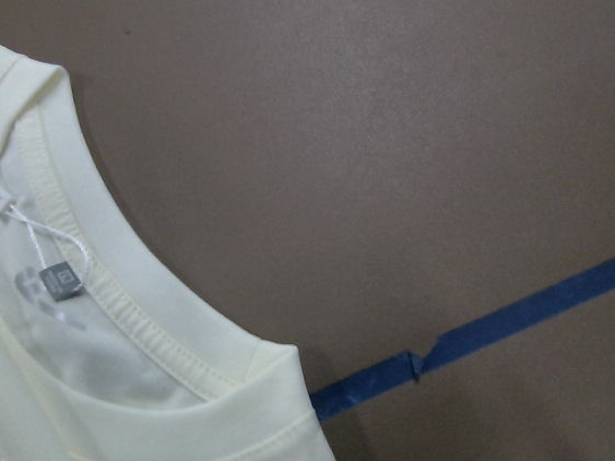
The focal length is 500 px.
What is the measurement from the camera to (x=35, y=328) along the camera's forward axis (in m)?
0.20

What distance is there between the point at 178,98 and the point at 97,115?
0.04 metres

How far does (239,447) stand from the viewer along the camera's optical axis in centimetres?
17.9

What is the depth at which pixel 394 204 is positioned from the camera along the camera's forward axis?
19.9cm

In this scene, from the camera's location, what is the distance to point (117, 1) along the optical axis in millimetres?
240

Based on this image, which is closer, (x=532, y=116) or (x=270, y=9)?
(x=532, y=116)

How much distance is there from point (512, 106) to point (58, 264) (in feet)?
0.65

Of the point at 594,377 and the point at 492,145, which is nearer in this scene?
the point at 594,377

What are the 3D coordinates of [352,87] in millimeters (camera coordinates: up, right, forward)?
(61, 19, 216)

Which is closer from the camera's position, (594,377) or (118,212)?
(594,377)

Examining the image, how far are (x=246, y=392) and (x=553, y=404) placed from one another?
4.19 inches

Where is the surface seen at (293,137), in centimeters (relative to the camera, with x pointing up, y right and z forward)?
(3.9, -0.6, 21.2)

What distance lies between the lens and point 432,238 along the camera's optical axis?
19.4cm

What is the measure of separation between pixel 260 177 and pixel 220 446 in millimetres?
103

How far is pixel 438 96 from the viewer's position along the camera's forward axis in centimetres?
21.1

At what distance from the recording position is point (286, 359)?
0.605ft

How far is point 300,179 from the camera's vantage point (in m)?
0.21

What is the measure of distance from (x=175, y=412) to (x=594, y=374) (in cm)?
14.8

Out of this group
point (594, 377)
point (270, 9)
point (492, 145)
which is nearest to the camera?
point (594, 377)

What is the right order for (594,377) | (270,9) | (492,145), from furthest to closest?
(270,9) → (492,145) → (594,377)

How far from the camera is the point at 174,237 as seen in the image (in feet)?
0.67

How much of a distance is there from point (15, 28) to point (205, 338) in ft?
0.59

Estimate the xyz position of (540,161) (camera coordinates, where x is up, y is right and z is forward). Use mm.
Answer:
(27, 91, 199)
